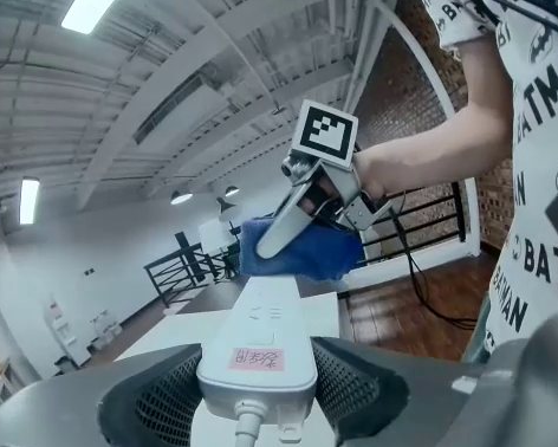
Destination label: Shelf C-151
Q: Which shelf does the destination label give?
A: The label gives shelf C-151.
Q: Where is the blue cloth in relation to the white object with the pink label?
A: The blue cloth is at the far end of the white object with the pink label.
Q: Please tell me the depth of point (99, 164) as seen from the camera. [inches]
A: Approximately 75.5 inches.
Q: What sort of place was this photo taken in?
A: It was taken in a large indoor room with a white beamed ceiling and a brick wall.
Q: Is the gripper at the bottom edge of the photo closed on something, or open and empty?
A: It is closed on something, with a finger on each side of a white power strip.
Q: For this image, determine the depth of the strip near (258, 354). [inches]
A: Roughly 3.3 inches from the viewpoint.
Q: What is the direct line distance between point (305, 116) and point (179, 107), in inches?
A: Around 97.7 inches.
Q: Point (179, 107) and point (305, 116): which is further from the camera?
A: Point (179, 107), I'd say.
